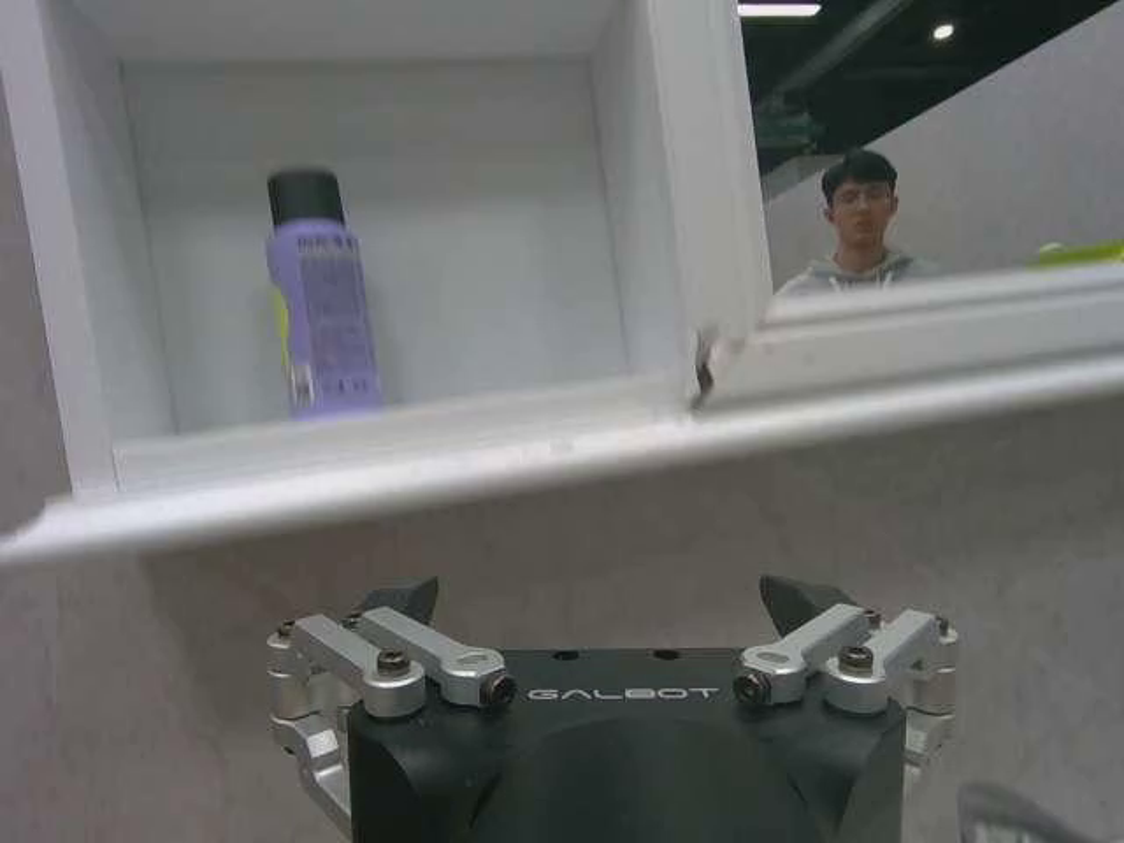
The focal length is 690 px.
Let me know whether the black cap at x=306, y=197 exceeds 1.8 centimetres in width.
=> Yes
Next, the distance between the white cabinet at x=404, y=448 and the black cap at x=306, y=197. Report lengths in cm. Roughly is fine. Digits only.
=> 13
